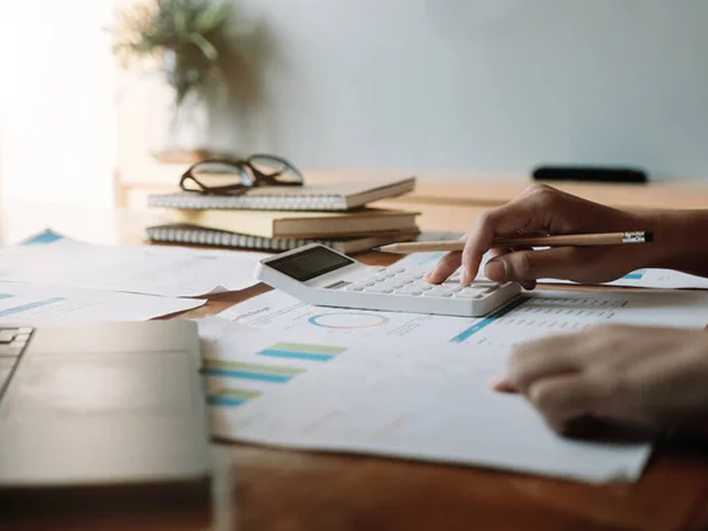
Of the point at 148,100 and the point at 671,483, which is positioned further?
the point at 148,100

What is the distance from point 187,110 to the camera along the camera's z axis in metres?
3.16

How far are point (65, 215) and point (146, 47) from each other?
1.26 meters

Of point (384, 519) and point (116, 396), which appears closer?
point (384, 519)

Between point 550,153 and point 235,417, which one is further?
point 550,153

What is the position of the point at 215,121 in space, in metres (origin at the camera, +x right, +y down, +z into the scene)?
(-0.45, -0.47, 3.16)

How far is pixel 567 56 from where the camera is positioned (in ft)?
8.59

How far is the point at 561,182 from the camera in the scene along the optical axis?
2.53 m

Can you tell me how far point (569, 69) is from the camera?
2.62m

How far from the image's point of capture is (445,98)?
2.78 m

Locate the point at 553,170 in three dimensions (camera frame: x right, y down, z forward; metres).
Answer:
(0.53, -0.25, 2.56)

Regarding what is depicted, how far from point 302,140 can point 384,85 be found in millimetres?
327

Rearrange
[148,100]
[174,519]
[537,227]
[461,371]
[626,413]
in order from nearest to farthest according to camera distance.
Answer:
[174,519], [626,413], [461,371], [537,227], [148,100]

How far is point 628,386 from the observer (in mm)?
496

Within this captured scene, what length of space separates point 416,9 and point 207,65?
0.70 metres

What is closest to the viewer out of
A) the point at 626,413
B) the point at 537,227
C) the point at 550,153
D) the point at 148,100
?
the point at 626,413

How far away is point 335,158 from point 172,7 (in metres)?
0.68

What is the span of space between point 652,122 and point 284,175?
1265 millimetres

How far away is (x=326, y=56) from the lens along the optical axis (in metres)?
2.97

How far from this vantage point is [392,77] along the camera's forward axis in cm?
287

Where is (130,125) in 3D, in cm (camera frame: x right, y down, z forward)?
(-75, -47, 325)

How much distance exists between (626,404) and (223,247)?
0.89 metres

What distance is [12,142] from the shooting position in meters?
3.35
